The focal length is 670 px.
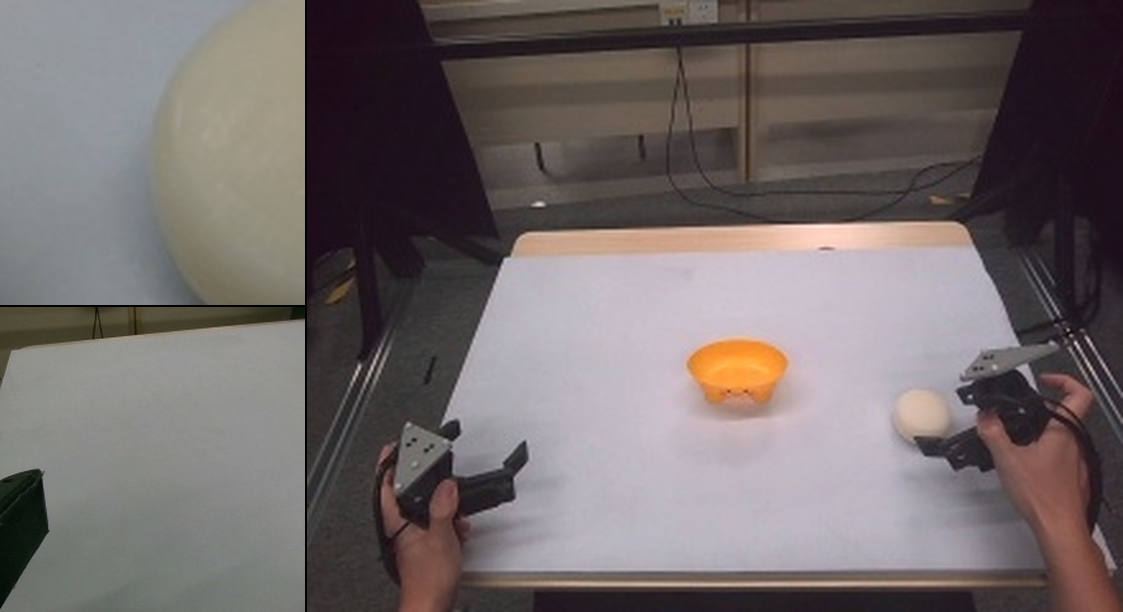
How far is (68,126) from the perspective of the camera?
15.8cm

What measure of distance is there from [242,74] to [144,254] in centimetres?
5.0

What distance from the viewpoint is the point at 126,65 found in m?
0.161

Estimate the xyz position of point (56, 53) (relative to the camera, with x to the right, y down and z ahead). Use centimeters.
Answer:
(-2.3, -2.4, 16.6)

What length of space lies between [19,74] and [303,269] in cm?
9.4

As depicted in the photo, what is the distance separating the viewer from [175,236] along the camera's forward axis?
111mm

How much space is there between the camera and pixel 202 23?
0.161m

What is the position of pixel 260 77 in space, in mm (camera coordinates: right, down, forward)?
(18, -13, 110)

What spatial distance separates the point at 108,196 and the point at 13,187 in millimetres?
22

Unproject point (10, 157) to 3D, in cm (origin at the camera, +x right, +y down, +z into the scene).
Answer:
(-3.2, 0.1, 15.8)

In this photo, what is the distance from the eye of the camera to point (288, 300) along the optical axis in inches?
3.95

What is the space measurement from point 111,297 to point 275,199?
0.052 meters

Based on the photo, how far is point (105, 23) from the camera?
16.7 centimetres

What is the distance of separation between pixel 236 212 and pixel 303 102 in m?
0.021

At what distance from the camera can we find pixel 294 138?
10.5 centimetres

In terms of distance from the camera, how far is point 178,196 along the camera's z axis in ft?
0.357

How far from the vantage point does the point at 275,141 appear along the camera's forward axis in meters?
0.106
